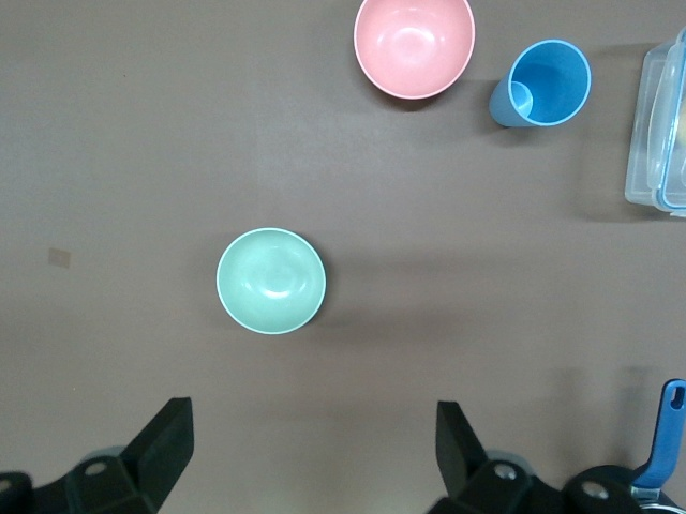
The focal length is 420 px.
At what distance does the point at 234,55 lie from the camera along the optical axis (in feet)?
1.700

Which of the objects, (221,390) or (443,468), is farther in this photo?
(221,390)

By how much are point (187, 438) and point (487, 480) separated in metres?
0.102

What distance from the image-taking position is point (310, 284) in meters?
0.551

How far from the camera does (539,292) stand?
559 millimetres

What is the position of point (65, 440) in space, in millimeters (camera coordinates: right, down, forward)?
(-419, 273, 615)

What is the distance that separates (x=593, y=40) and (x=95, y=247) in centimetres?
69.7

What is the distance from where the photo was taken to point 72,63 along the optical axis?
1.720ft

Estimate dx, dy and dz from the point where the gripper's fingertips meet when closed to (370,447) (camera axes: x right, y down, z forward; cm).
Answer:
(4.7, 21.6, 44.0)

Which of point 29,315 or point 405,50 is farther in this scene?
point 29,315

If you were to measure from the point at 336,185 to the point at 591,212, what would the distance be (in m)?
0.336

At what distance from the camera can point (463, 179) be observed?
53.7 centimetres

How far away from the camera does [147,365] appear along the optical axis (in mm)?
592

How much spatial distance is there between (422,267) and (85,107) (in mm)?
488

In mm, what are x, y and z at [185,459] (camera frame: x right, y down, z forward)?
(-56, 71, 145)

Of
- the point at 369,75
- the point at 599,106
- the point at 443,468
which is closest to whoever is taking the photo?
the point at 443,468

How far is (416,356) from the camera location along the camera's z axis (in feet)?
1.898

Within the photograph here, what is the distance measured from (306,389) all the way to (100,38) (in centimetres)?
53.5

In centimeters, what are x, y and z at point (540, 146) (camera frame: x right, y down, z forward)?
(24.9, -14.4, 52.7)

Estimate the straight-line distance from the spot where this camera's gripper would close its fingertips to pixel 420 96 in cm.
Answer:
40.2

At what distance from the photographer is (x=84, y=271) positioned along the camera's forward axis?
57.0cm

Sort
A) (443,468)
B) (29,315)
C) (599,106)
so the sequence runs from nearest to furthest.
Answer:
(443,468) → (599,106) → (29,315)

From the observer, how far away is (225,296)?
1.714ft

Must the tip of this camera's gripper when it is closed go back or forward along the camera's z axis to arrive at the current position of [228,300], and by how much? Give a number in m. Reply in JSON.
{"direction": "forward", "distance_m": 0.362}

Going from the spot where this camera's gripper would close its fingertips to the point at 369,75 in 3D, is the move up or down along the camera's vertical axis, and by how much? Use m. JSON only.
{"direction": "up", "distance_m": 0.269}

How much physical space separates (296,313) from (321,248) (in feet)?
0.300

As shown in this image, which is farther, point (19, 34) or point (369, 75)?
point (19, 34)
